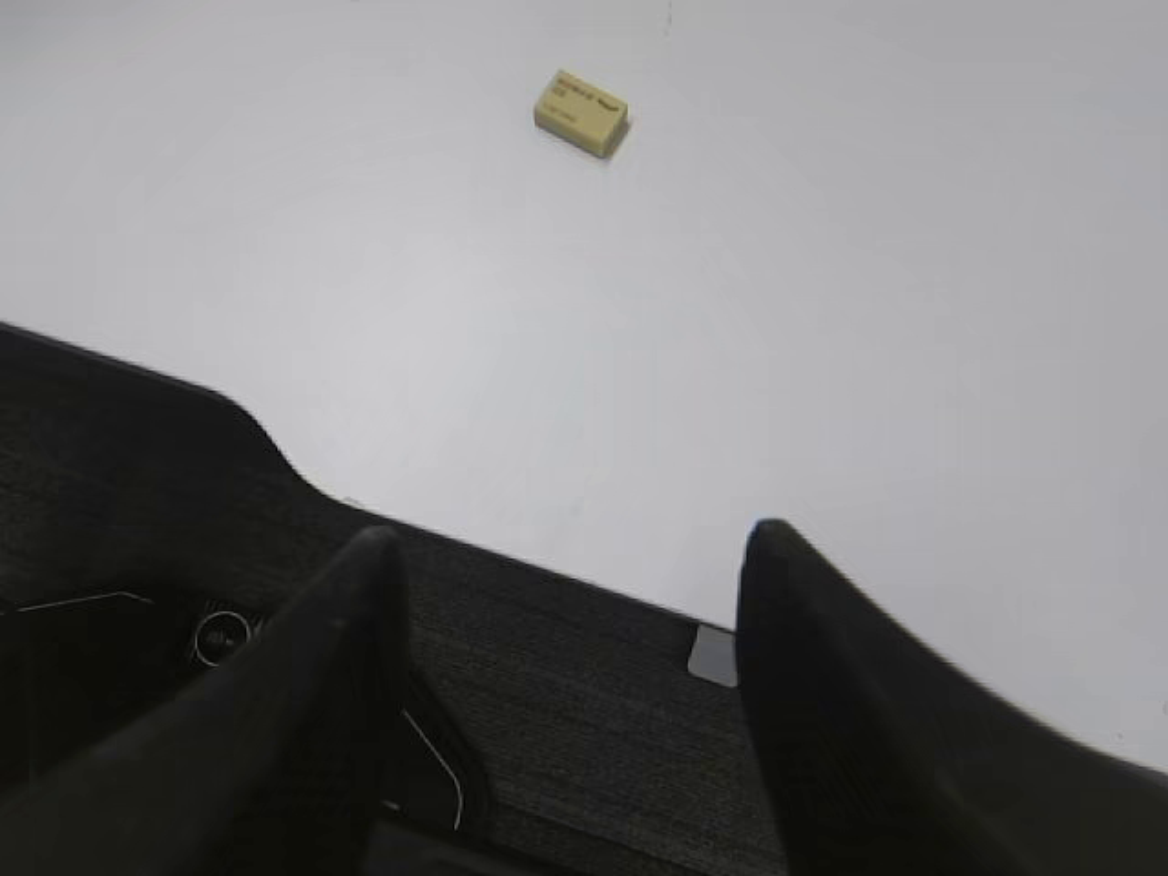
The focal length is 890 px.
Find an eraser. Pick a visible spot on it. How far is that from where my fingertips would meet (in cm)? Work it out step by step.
Where the fingertips would meet: pixel (579, 592), depth ≈ 12.1 cm
Eraser: pixel (573, 108), depth ≈ 35.1 cm
Ahead = object depth − fingertip depth = 35.1 − 12.1 = 23.0 cm
Right of the fingertips ≈ -0.4 cm
Down from the fingertips ≈ -14.1 cm
Straight-line distance = √(ahead² + right² + down²) = √(23.0² + (-0.4)² + (-14.1)²) = 27.0 cm
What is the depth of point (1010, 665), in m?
0.31
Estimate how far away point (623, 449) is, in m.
0.33
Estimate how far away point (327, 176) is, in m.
0.35
